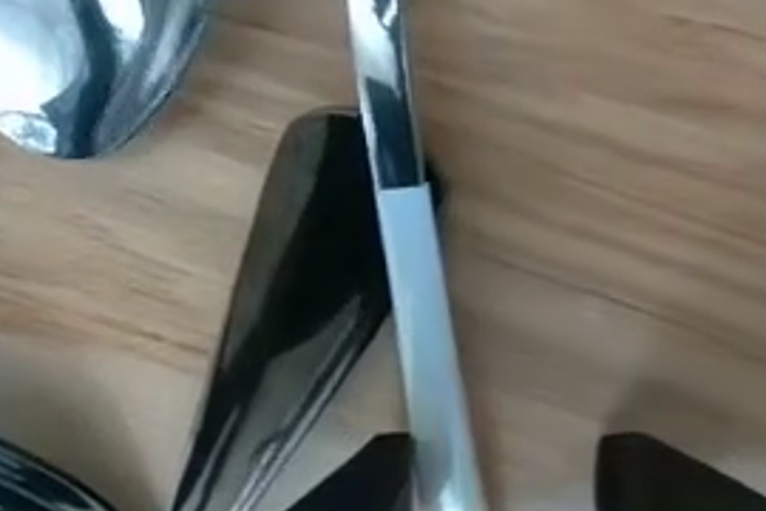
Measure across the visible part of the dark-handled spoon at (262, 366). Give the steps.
Physical size ~ 1.5 cm
Edge pixels: (216, 353), (339, 389)
Apparent size = sqrt((339 - 216)**2 + (389 - 353)**2) = 128 px
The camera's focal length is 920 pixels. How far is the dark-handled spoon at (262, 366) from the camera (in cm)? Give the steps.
Depth = focal length * physical size / apparent size = 920 * 1.5 / 128 = 10.8 cm
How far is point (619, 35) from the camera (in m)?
0.090
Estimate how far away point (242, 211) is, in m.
0.106
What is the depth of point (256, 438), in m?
0.110
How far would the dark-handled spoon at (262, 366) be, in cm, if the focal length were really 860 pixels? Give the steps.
Depth = focal length * physical size / apparent size = 860 * 1.5 / 128 = 10.1 cm
